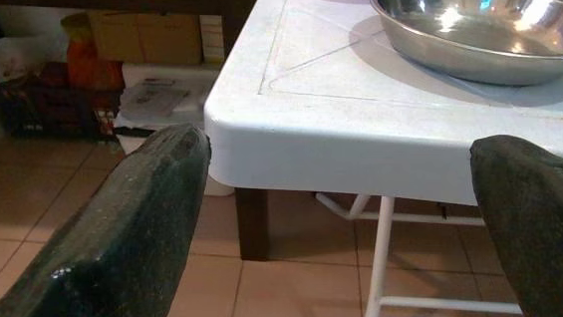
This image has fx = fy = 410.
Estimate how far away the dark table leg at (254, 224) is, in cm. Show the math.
Real size ≈ 6.6 cm
Edges: (238, 225), (267, 224)
Size in the image = sqrt((267 - 238)^2 + (225 - 224)^2) = 29 px
Distance from the camera = focal length * real size / size in the image = 410 * 6.6 / 29 = 93.3 cm
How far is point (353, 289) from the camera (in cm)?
92.6
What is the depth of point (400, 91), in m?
0.237
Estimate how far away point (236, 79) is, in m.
0.241
